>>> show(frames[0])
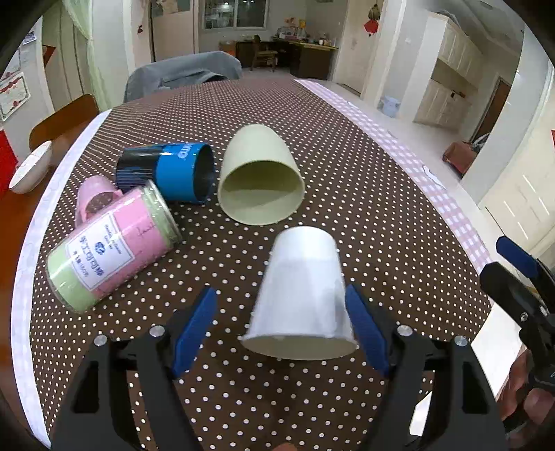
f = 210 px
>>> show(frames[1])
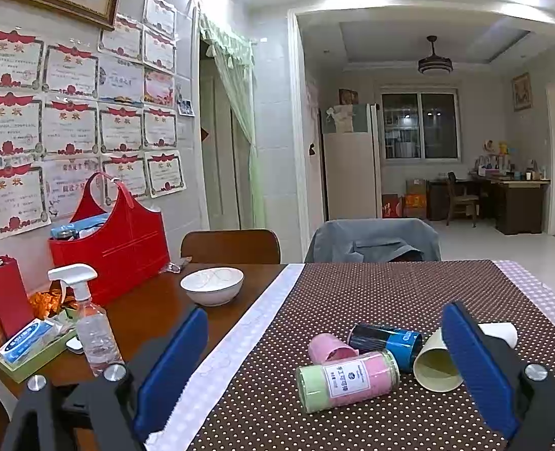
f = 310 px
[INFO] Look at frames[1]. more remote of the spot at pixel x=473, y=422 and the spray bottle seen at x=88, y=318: the spray bottle seen at x=88, y=318
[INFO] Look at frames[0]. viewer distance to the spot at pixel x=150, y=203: 5.7 inches
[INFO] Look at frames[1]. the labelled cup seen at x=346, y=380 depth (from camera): 14.2 inches
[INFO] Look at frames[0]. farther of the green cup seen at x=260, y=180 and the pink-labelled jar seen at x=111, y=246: the green cup
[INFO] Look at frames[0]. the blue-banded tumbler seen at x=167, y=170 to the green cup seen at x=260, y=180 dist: 4.0 inches
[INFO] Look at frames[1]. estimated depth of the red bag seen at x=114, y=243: 33.2 inches
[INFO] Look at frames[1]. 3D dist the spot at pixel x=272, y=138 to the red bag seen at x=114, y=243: 75.6 inches
